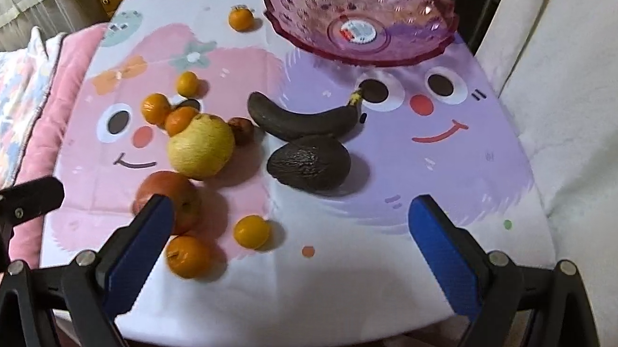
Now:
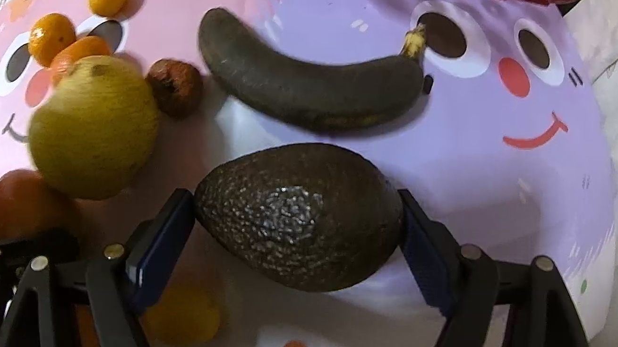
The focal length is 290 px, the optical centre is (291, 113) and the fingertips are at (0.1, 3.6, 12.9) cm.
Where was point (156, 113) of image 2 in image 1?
[234, 141]
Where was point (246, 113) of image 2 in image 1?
[275, 140]
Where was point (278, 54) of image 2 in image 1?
[287, 111]
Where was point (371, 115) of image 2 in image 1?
[331, 132]
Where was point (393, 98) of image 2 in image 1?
[342, 124]
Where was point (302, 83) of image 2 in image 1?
[300, 122]
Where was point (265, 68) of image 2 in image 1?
[283, 117]
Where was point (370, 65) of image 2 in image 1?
[331, 111]
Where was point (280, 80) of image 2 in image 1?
[290, 122]
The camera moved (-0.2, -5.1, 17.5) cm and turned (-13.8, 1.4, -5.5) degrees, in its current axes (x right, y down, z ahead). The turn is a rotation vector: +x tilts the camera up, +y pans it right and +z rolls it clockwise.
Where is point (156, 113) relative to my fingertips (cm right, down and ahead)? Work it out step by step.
In image 1: (234, 141)
Lens distortion: too large to triangulate
Estimated depth ≈ 12.5 cm
Right of the camera ≈ -6.3 cm
Down from the camera ≈ 0.0 cm
From the fingertips = (right, down, depth) - fingertips = (-6.3, 0.0, 12.5) - (0.1, 3.6, 12.9) = (-6.4, -3.6, -0.4) cm
Between the fingers? no
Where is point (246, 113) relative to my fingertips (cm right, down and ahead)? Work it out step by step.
In image 1: (275, 140)
Lens distortion: small
Corrected for the turn = (275, 140) rotated by (13.8, -1.4, 5.5) degrees = (269, 68)
Disparity in y = 68 - 113 = -45 px
Pixels from centre = 68 - 113 = -45 px
Depth = (focal length · move down - pixels from centre · move ahead) / disparity = (290 · (-5.1) - (-45) · 17.5) / (-45) = (-1479 - (-787.5)) / (-45) = -691.5 / (-45) = 15.4 cm
Right of the camera = (x - centre x) · depth / focal length = (246 - 291) · 15.4 / 290 = -2.4 cm
Down from the camera = (y - centre y) · depth / focal length = (113 - 113) · 15.4 / 290 = 0.0 cm
From the fingertips = (right, down, depth) - fingertips = (-2.4, 0.0, 15.4) - (0.1, 3.6, 12.9) = (-2.5, -3.6, 2.5) cm
Between the fingers? no
